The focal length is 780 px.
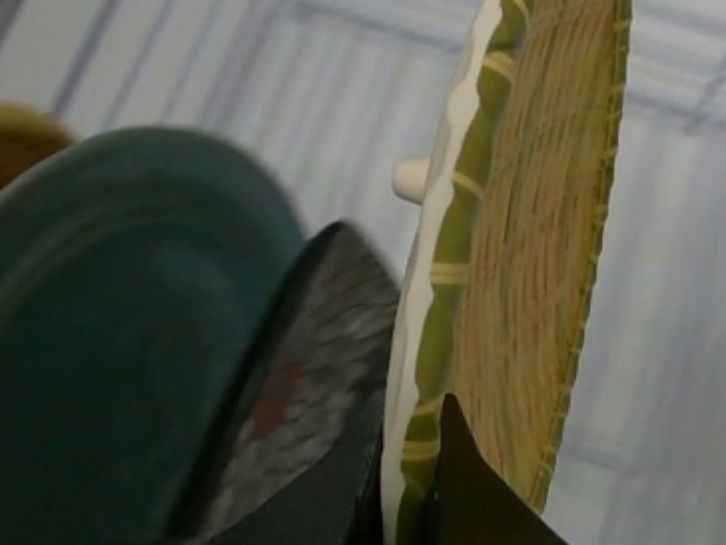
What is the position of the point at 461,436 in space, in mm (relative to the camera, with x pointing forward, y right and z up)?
(113, 15, -24)

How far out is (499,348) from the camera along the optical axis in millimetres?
171

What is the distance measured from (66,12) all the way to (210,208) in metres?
0.285

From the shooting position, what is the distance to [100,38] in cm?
49.5

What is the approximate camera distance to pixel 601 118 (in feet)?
0.681

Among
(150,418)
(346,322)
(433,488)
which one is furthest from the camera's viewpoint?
(150,418)

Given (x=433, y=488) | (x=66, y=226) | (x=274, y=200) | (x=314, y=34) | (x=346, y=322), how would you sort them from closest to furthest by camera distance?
(x=433, y=488), (x=346, y=322), (x=66, y=226), (x=274, y=200), (x=314, y=34)

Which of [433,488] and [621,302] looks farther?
[621,302]

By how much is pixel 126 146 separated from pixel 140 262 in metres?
0.041

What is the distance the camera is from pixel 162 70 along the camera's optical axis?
48.2cm

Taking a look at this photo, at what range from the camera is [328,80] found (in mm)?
465

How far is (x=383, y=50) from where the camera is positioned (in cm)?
46.6

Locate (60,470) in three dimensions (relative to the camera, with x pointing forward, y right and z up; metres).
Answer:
(0.259, -0.096, -0.064)

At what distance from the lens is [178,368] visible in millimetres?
285

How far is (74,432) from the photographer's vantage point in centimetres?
26.3

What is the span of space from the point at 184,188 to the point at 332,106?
201 mm

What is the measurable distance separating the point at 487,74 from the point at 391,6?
397 mm

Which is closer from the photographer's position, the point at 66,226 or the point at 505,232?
the point at 505,232

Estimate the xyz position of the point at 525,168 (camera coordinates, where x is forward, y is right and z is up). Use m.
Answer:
(0.164, 0.034, 0.022)

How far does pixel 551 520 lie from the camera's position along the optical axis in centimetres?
37.4

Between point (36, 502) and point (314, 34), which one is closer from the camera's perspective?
point (36, 502)

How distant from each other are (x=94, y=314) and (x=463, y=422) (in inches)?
6.93

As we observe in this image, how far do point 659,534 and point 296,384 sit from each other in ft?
0.810
